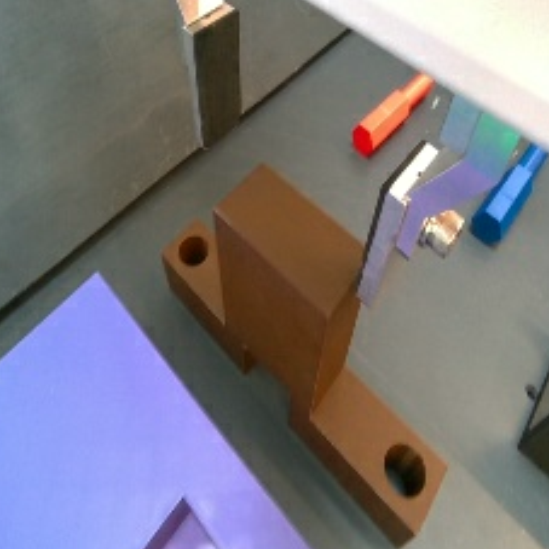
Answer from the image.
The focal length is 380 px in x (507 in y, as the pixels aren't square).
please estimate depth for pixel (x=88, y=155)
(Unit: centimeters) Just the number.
26.7
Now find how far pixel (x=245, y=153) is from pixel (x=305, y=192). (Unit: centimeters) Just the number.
6.1
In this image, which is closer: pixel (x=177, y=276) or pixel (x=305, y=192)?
pixel (x=177, y=276)
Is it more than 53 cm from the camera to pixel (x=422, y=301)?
No
